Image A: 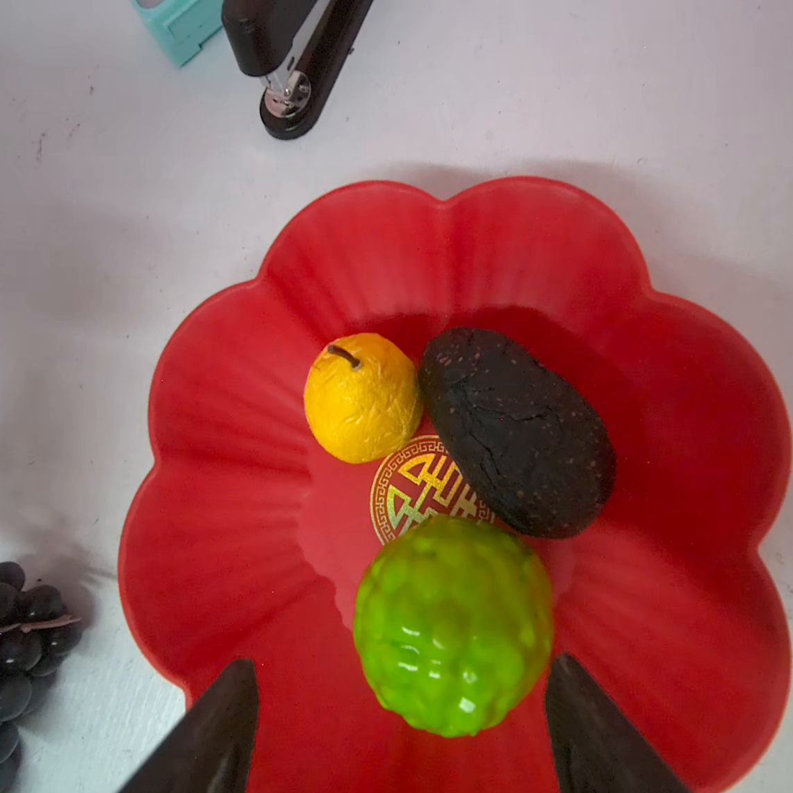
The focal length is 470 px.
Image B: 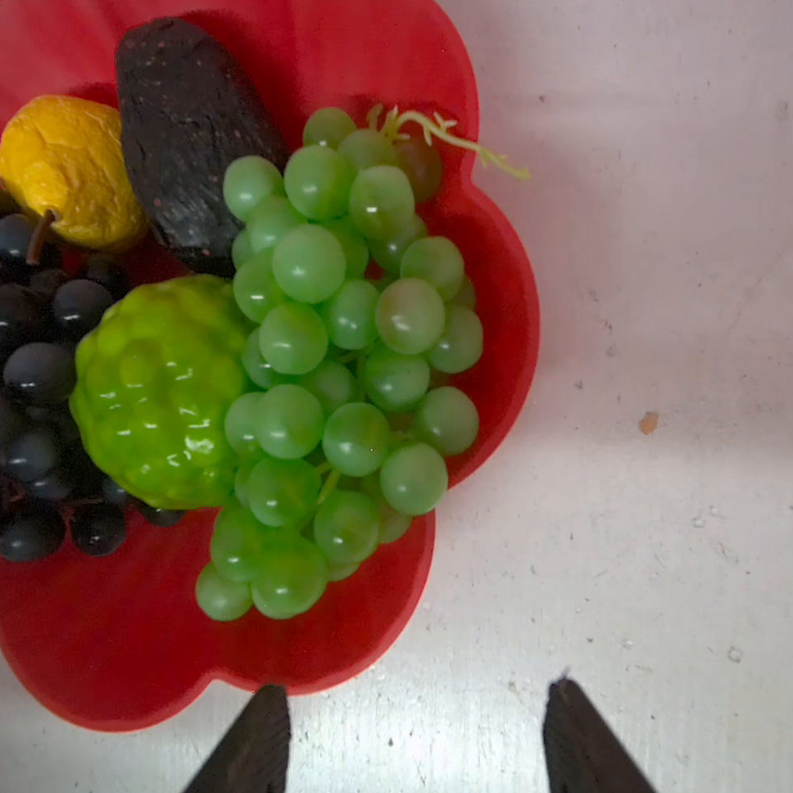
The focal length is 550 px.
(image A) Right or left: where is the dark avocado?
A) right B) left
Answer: A
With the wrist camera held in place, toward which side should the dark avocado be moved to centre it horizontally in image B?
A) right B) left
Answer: A
